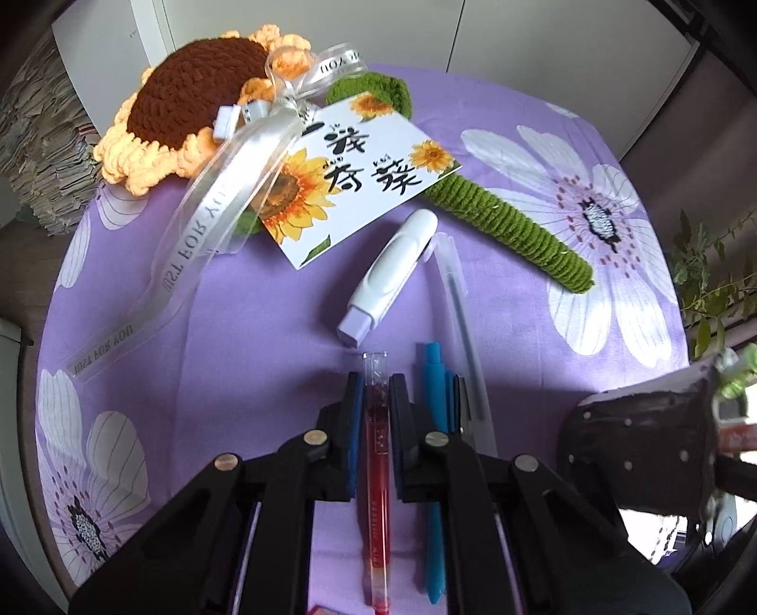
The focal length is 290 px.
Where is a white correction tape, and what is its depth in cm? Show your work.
Pixel: (390, 275)
Edges: (371, 265), (403, 287)
Size in the image = √((403 - 371)² + (287 - 265)²) = 39 px
Physical size ≈ 1.7 cm
Depth = focal length · physical size / size in the image = 290 · 1.7 / 39 = 12.6 cm
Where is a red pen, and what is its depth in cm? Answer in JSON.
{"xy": [377, 453], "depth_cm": 11.2}
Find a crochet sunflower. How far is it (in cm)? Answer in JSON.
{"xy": [189, 94], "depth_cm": 12.3}
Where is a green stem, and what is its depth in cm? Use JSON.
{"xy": [520, 226], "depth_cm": 14.8}
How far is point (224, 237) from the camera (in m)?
0.121
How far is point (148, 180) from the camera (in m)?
0.129
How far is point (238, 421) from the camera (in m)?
0.121
